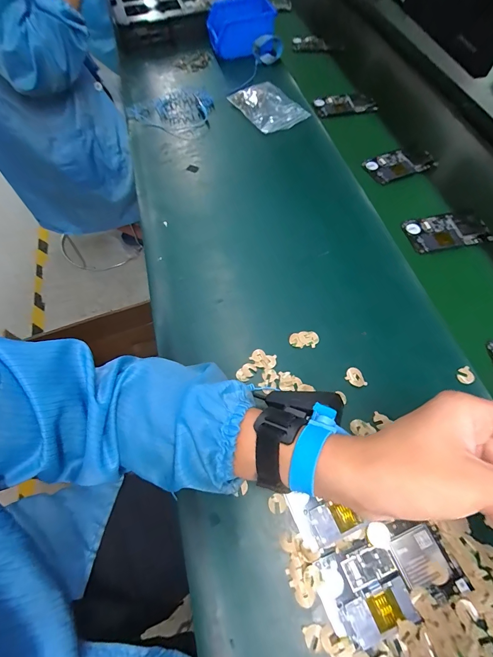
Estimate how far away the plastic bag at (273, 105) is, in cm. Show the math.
Endpoints: (227, 97), (310, 116)
True span ≈ 16.4 cm
Span in pixels = √((310 - 227)² + (116 - 97)²) = 85 px
Focal length ≈ 320 px
Depth = focal length × true span / span in pixels = 320 × 16.4 / 85 = 61.7 cm
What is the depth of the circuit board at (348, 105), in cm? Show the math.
Endpoints: (313, 108), (373, 101)
True span ≈ 12.4 cm
Span in pixels = √((373 - 313)² + (108 - 101)²) = 60 px
Depth = focal length × true span / span in pixels = 320 × 12.4 / 60 = 66.1 cm
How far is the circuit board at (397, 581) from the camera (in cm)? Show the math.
Endpoints: (321, 582), (467, 582)
True span ≈ 13.1 cm
Span in pixels = 467 - 321 = 146 px
Depth = focal length × true span / span in pixels = 320 × 13.1 / 146 = 28.7 cm
